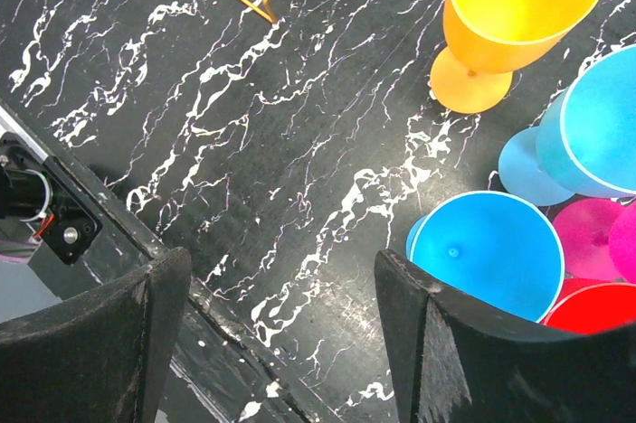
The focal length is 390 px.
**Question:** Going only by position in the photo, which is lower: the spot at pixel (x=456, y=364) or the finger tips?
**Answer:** the spot at pixel (x=456, y=364)

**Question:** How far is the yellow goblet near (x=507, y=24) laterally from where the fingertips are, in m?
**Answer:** right by 0.166 m

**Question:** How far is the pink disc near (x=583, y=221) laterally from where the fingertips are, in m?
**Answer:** right by 0.265 m

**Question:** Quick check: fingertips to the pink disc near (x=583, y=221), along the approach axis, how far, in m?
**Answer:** 0.131 m

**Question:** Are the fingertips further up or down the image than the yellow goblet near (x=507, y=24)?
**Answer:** down

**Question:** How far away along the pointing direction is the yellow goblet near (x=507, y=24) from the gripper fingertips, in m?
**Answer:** 0.210 m

